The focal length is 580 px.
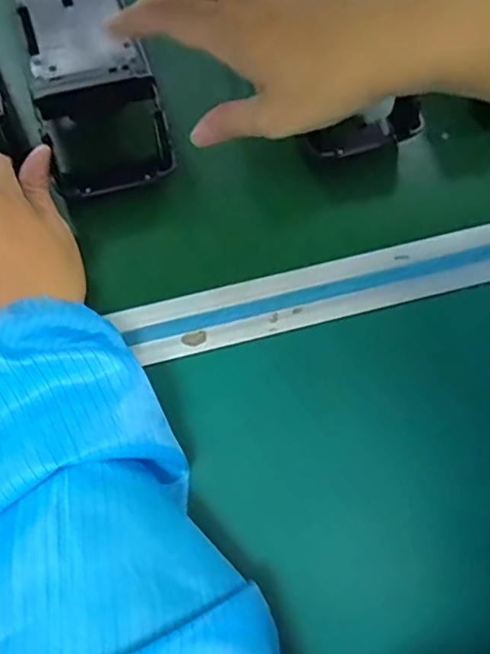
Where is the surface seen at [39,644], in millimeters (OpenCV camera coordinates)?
(-84, 130, 219)

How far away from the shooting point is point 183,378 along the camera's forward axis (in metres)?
0.36

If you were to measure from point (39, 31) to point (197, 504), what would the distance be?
0.34 metres

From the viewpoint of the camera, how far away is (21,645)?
0.22 metres

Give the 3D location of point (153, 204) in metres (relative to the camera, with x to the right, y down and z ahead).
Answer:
(-0.064, -0.083, 0.410)

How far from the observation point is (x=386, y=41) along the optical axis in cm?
28.7

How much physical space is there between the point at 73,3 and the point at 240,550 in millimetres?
396

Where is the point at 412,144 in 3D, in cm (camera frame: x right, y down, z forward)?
(11.7, -12.7, 44.0)

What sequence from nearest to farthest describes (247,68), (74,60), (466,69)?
(466,69) → (247,68) → (74,60)

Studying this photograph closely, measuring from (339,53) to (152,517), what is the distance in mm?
238

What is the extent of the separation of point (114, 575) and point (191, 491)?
0.313 ft

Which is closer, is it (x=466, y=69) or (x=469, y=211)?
(x=466, y=69)

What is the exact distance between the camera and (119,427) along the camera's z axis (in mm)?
273

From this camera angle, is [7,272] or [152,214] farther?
[152,214]

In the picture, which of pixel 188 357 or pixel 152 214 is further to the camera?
pixel 152 214

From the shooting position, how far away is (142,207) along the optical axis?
1.340ft

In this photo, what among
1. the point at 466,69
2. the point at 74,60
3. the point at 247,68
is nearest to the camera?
the point at 466,69

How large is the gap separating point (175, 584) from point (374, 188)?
30.3 centimetres

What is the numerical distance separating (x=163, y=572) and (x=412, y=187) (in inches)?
12.48

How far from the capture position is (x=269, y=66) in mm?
307

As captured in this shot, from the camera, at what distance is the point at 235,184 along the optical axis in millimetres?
415

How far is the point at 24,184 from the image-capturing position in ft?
1.17

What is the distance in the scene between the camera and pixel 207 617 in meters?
0.25
